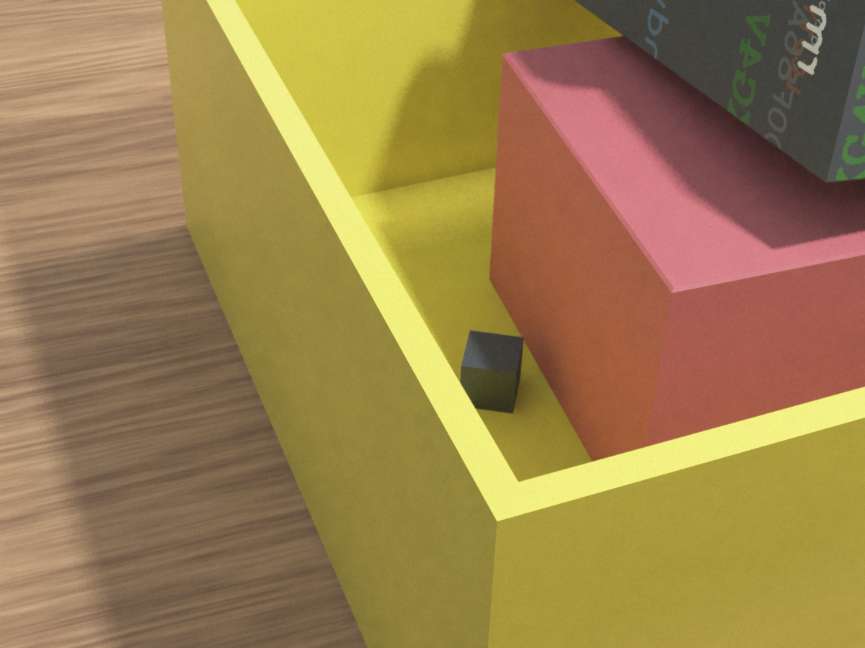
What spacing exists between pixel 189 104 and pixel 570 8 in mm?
141

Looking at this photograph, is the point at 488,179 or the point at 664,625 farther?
the point at 488,179

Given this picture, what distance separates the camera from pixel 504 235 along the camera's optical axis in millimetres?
449

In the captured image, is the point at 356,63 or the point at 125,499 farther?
the point at 356,63

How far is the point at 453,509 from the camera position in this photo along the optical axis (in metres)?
0.261

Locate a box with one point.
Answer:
(666, 251)

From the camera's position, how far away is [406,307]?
280mm

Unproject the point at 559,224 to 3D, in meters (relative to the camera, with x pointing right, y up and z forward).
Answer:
(0.035, 0.028, 0.400)

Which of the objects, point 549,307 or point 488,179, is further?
point 488,179

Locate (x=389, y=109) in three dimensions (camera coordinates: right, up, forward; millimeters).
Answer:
(-15, 74, 492)

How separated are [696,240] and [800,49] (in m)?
0.051

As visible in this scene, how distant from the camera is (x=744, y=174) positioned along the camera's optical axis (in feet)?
1.223

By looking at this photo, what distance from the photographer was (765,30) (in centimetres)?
34.5

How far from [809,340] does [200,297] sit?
203 mm

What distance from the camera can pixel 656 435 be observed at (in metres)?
0.367

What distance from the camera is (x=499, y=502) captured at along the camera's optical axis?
0.241 metres

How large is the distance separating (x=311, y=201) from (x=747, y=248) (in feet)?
0.359

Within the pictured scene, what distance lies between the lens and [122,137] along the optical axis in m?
0.542
